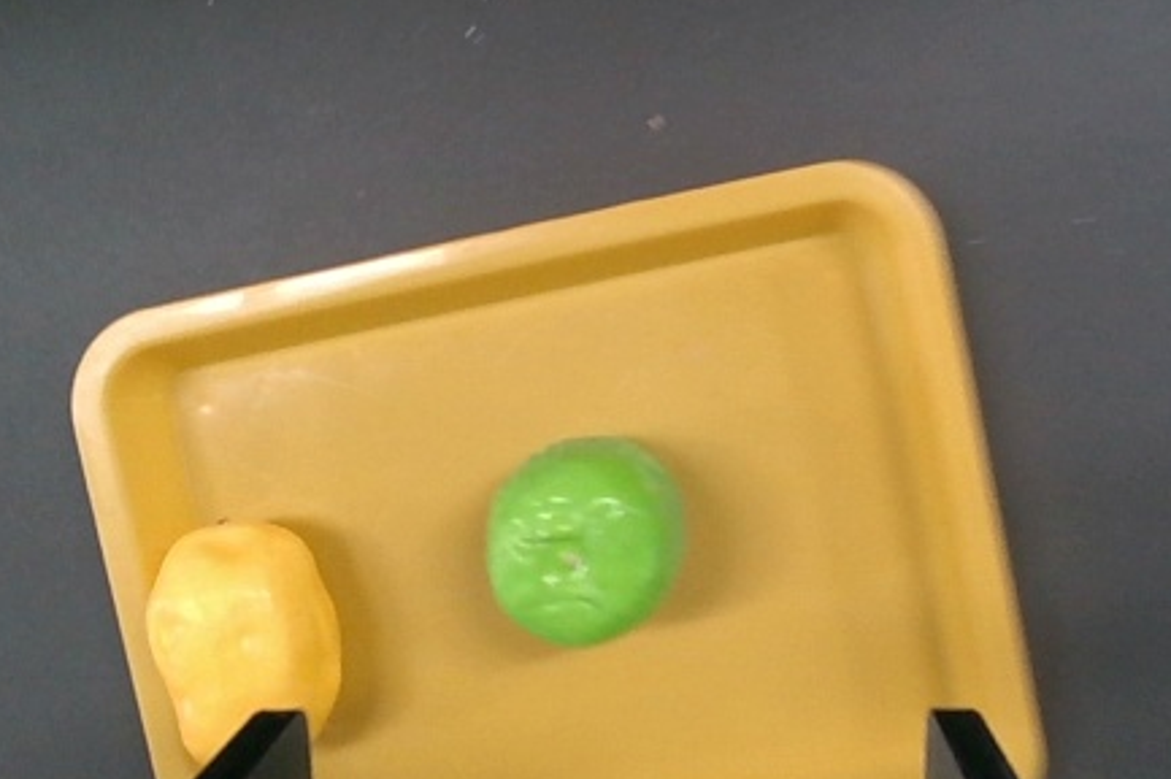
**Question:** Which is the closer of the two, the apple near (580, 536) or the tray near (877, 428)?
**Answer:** The apple.

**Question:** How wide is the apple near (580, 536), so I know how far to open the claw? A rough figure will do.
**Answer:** About 7cm.

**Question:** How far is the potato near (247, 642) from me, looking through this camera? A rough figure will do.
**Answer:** About 35cm.

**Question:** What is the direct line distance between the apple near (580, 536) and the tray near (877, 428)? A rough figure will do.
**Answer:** About 13cm.

